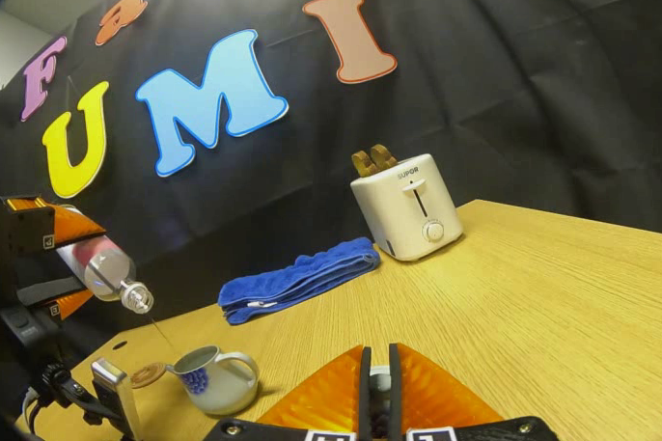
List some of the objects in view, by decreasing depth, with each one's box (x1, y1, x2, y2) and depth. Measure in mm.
1. colorful letter decoration: [135, 30, 289, 177]; 625 mm
2. blue towel: [217, 237, 380, 325]; 524 mm
3. white toaster: [350, 153, 463, 261]; 471 mm
4. white ceramic mug: [166, 345, 259, 415]; 212 mm

